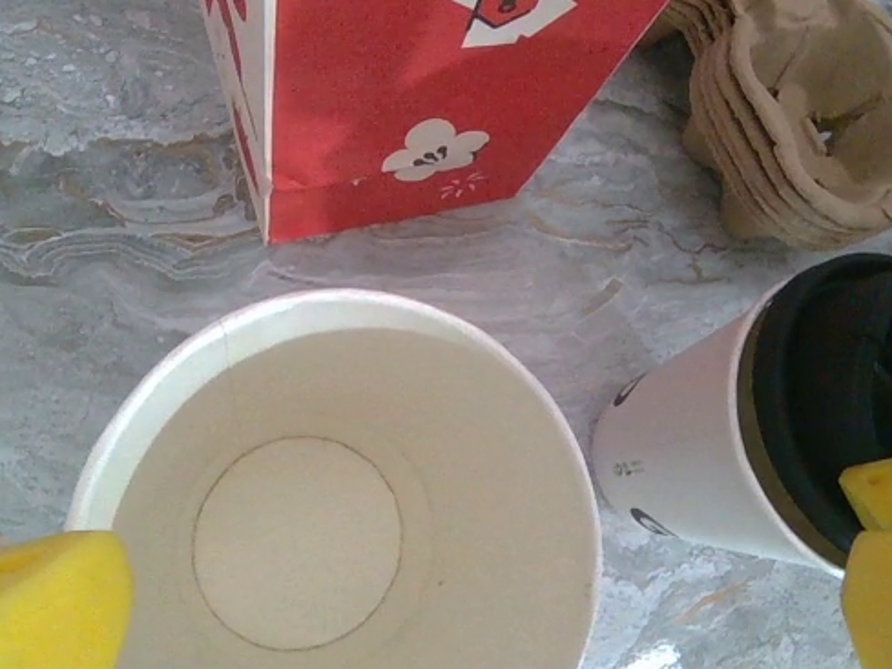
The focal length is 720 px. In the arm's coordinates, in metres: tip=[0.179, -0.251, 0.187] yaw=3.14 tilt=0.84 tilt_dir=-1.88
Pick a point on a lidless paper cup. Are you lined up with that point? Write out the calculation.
Lidless paper cup: pixel (340, 522)
Spot straight below the gripper: (339, 566)
Gap right in the image ≈ -0.001 m
Gap up in the image ≈ 0.013 m
Image right, in the arm's axes = (cos(yaw), sin(yaw)) = (cos(3.14), sin(3.14)) = (-1.000, 0.002)
Image up, in the arm's axes = (-sin(yaw), cos(yaw)) = (-0.002, -1.000)
Move = gap right × image right + gap up × image up = -0.001 × (-1.000, 0.002) + 0.013 × (-0.002, -1.000) = (0.001, -0.013) m
New position = tip + move = (0.179, -0.251) + (0.001, -0.013) = (0.180, -0.264) m
Distance to move = √(0.001² + (-0.013)²) = 0.013 m
Lined up (within 0.02 m)? 0.013 < 0.02, so yes
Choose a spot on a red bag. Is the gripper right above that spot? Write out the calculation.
Red bag: pixel (431, 30)
Spot straight below the gripper: (339, 566)
Gap right in the image ≈ 0.002 m
Gap up in the image ≈ 0.125 m
Image right, in the arm's axes = (cos(yaw), sin(yaw)) = (cos(3.14), sin(3.14)) = (-1.000, 0.002)
Image up, in the arm's axes = (-sin(yaw), cos(yaw)) = (-0.002, -1.000)
Move = gap right × image right + gap up × image up = 0.002 × (-1.000, 0.002) + 0.125 × (-0.002, -1.000) = (-0.002, -0.125) m
New position = tip + move = (0.179, -0.251) + (-0.002, -0.125) = (0.177, -0.376) m
Distance to move = √((-0.002)² + (-0.125)²) = 0.125 m
Lined up (within 0.02 m)? 0.125 ≥ 0.02, so no
